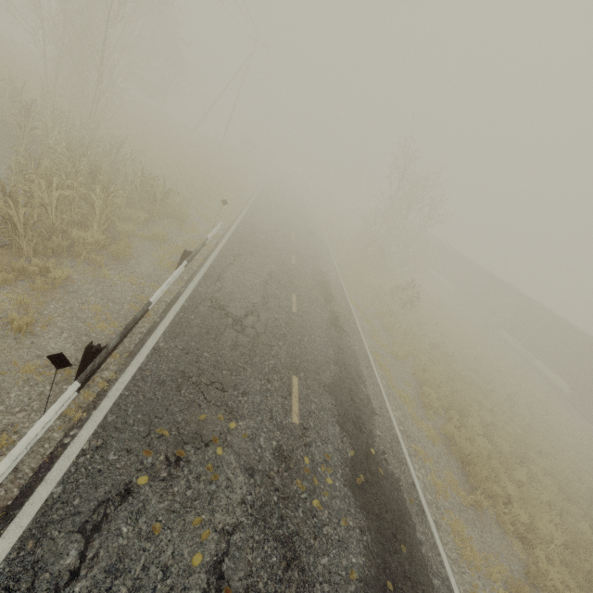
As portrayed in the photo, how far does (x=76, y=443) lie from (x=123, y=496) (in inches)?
42.0

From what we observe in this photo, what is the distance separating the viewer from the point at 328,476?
6062 millimetres

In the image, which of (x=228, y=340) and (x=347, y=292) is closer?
(x=228, y=340)

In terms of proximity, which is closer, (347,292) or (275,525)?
(275,525)

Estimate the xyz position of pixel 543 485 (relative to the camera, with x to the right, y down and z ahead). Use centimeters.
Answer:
(891, 681, 1070)

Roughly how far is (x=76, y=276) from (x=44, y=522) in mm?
5425

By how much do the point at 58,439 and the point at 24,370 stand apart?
1.41 metres

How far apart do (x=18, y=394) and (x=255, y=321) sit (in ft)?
18.5

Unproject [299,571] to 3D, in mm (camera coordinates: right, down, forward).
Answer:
(48, 4094, 4418)

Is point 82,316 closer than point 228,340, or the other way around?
point 82,316

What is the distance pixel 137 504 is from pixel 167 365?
2.66 meters

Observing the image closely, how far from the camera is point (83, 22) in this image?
13070 millimetres

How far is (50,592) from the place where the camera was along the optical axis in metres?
3.12

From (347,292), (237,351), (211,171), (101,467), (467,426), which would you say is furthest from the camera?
(211,171)

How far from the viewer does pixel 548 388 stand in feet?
80.0

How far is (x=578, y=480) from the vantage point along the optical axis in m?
12.7

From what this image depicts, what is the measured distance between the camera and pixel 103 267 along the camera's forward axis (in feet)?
26.0

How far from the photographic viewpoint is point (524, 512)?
28.8ft

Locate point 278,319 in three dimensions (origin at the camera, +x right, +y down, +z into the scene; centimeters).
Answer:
(-62, 78, 1020)

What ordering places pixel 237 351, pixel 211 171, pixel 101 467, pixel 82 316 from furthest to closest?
1. pixel 211 171
2. pixel 237 351
3. pixel 82 316
4. pixel 101 467

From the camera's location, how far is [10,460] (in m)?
3.24

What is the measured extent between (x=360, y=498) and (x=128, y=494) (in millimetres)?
4366
